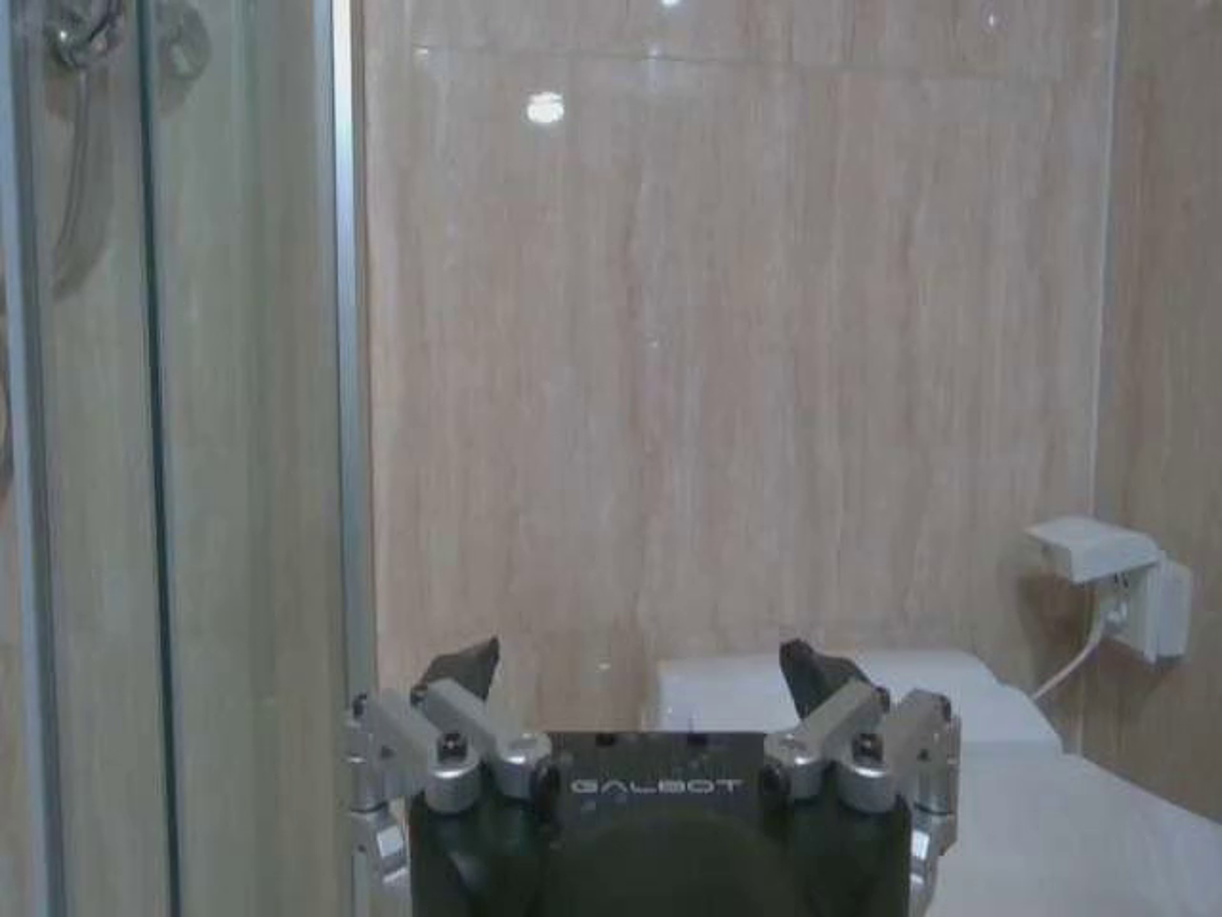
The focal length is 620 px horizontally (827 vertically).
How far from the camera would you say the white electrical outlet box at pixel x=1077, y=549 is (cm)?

Around 79.2 centimetres

